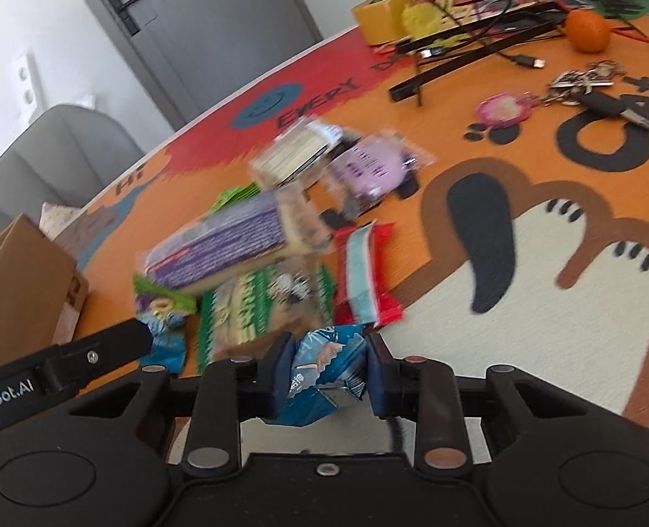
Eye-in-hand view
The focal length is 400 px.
whether pixel (150, 274) is farther from the viewer than pixel (495, 314)
Yes
whether pixel (450, 273) is farther from the viewer than pixel (364, 201)
No
whether pixel (149, 219) is farther from the viewer than pixel (463, 212)
Yes
i need the depth for pixel (595, 280)
Roughly is fine.
6 inches
